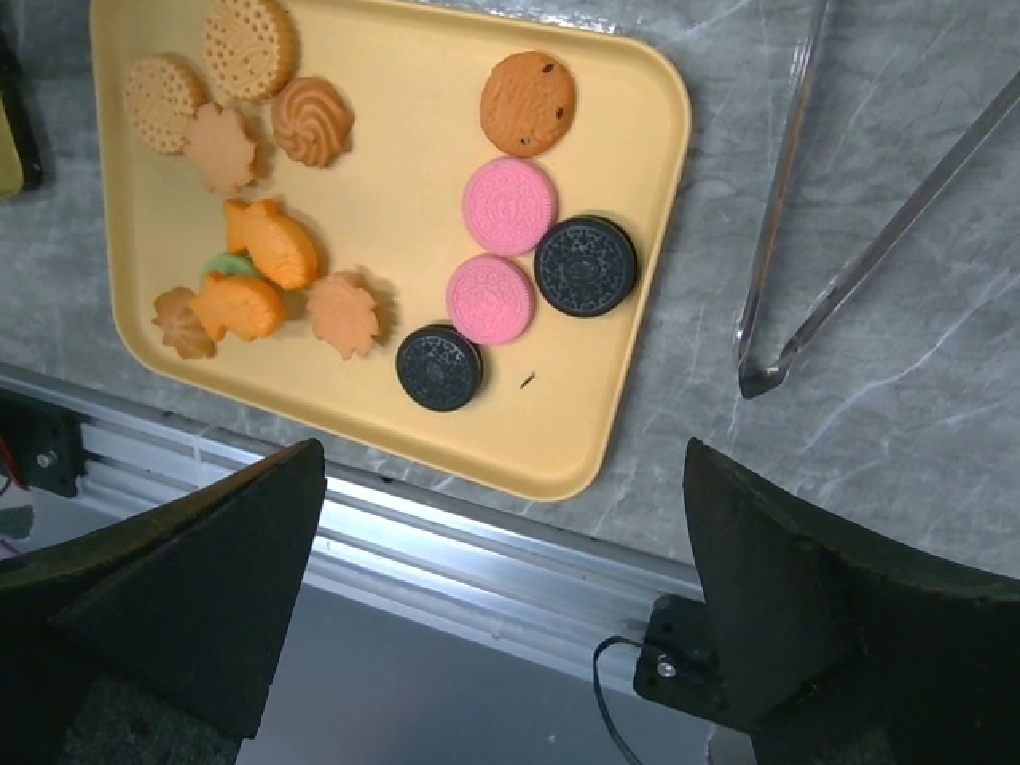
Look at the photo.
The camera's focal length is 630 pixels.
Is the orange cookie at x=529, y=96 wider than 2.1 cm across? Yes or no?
yes
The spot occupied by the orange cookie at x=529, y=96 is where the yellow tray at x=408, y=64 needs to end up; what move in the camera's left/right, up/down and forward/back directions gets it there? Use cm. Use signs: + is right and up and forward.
5.6, -2.3, -1.8
